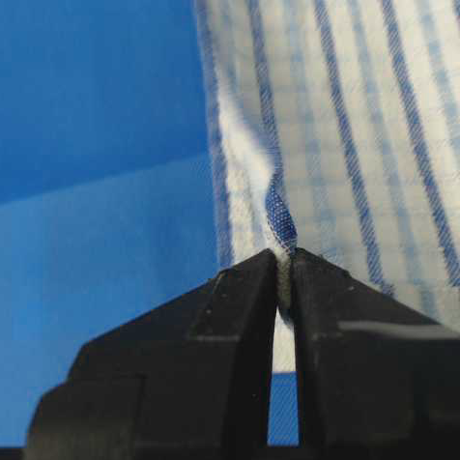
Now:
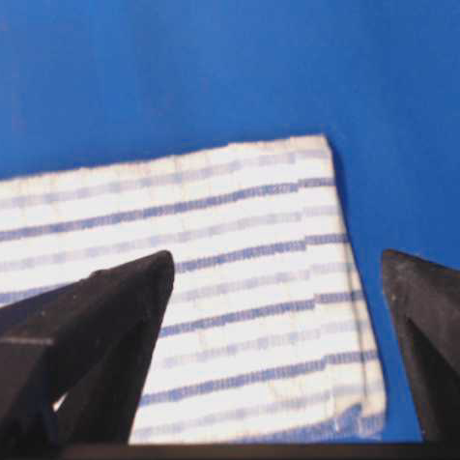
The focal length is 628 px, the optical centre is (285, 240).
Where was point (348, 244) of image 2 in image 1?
out of view
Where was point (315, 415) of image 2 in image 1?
out of view
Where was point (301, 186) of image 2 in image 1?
out of view
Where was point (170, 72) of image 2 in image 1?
out of view
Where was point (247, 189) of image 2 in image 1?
out of view
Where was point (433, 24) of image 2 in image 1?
out of view
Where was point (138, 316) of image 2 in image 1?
on the gripper
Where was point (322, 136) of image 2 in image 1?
out of view
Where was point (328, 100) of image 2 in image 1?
out of view
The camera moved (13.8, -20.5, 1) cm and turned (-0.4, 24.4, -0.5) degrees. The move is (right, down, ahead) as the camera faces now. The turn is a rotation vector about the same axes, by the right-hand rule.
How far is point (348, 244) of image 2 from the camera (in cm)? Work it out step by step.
Match in image 1: out of view, so can't triangulate
Depth ≈ 29.6 cm
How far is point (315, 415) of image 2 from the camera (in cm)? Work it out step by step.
Match in image 1: out of view, so can't triangulate
Depth ≈ 27.4 cm
